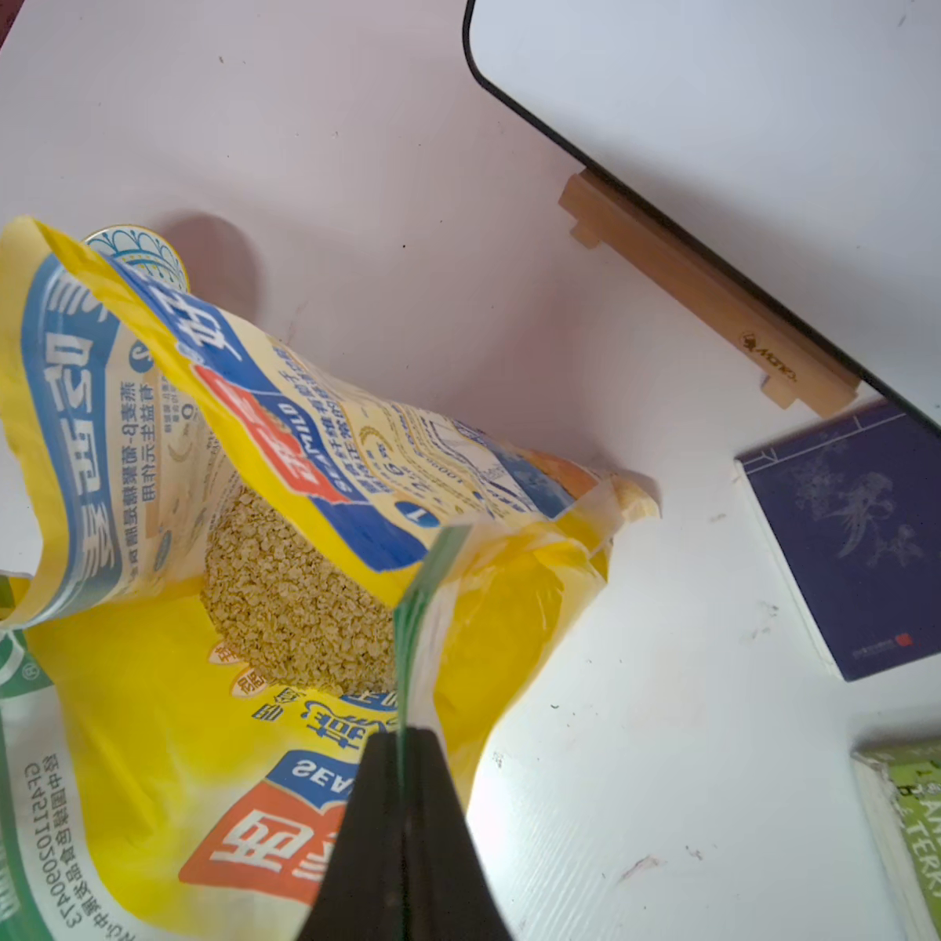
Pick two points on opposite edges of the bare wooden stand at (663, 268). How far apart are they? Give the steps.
True span ≈ 18.9 cm
Endpoints: (564, 189), (840, 409)
Span in pixels = √((840 - 564)² + (409 - 189)²) = 353 px
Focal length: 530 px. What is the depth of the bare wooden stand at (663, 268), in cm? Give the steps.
Distance from the camera = focal length · true span / span in pixels = 530 · 18.9 / 353 = 28.4 cm
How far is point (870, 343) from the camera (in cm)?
27.0
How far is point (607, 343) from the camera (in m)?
0.36
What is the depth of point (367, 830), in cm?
7.3
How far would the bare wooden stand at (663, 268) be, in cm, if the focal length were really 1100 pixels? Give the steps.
Distance from the camera = focal length · true span / span in pixels = 1100 · 18.9 / 353 = 58.9 cm
